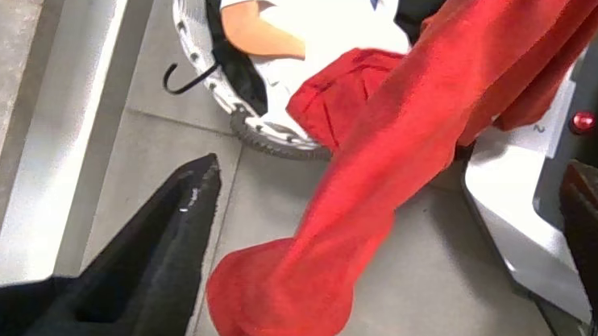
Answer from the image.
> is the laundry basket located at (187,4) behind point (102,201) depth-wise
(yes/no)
No
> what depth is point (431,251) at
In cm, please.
87
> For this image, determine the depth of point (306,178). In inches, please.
38
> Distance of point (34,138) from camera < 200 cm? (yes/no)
Yes
